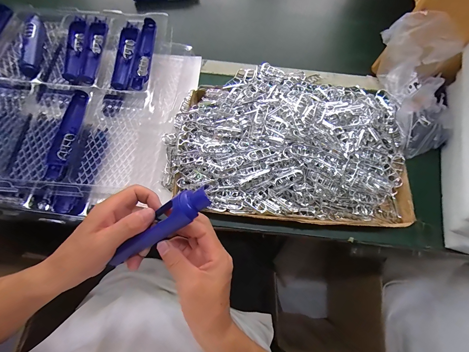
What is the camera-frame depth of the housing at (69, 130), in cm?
43.9
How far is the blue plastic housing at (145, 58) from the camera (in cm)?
50.0
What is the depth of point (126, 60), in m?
0.50
